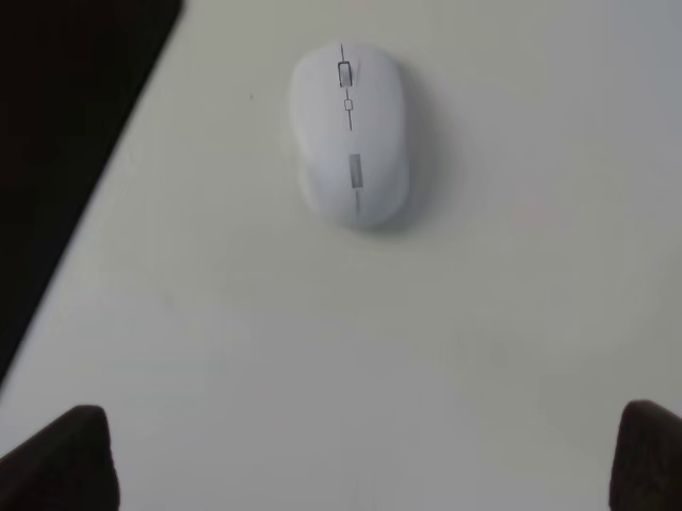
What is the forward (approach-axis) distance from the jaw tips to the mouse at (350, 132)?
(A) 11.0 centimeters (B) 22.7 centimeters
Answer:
B
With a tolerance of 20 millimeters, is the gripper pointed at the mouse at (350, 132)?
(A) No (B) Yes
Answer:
B
